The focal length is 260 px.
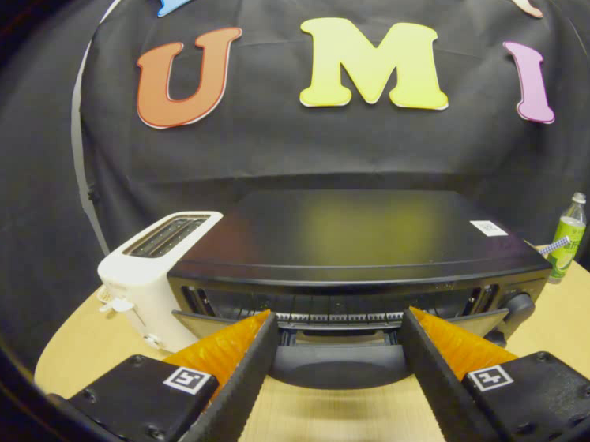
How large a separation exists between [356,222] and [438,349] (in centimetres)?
17.5

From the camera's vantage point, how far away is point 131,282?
8.93 inches

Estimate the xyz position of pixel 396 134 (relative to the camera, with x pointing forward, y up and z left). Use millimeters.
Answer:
(501, 218, -214)

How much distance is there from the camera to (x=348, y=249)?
200 mm

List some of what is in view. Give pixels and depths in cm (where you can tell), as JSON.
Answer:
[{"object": "wire rack", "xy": [337, 318]}, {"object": "black toaster oven", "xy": [349, 237], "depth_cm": 21.9}, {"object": "green bottle", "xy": [568, 238]}, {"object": "white slot toaster", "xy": [148, 276], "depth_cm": 23.1}, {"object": "knob", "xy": [517, 306], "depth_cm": 13.8}, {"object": "wooden table", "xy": [587, 339]}]

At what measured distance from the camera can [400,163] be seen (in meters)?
0.513

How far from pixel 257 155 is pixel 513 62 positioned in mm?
767

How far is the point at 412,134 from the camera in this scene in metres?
0.495

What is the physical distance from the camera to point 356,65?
1.571ft

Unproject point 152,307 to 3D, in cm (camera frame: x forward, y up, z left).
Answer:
(23.5, -10.4, 16.0)

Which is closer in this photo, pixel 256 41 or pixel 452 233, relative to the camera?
pixel 452 233

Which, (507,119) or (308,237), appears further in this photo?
(507,119)

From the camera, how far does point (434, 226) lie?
223 millimetres

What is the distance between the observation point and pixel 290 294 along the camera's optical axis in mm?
168

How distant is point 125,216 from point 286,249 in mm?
666

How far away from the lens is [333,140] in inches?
20.57

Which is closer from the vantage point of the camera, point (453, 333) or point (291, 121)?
point (453, 333)

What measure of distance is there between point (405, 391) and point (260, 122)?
0.601 meters
